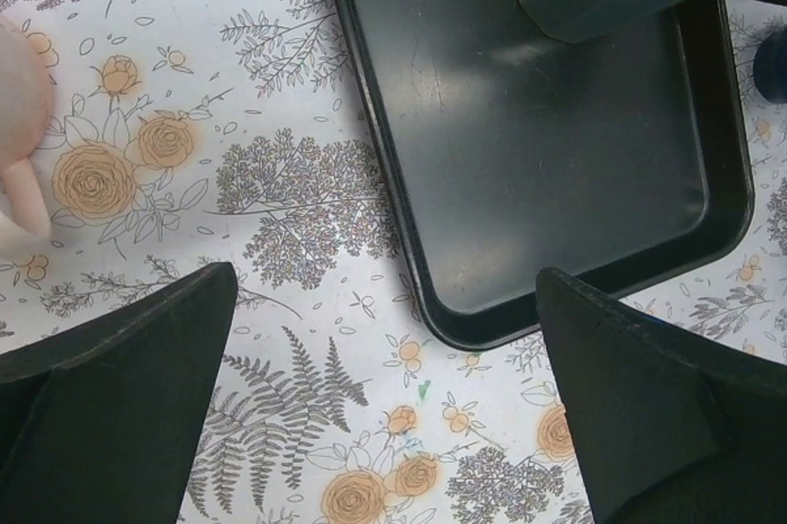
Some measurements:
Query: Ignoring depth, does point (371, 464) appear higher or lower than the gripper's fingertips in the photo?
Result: lower
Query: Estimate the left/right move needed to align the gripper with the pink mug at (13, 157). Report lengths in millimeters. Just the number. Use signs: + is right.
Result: -168
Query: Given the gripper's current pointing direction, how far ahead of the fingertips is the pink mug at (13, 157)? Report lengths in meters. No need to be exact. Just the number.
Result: 0.08
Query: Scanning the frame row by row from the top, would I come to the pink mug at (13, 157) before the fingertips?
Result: yes
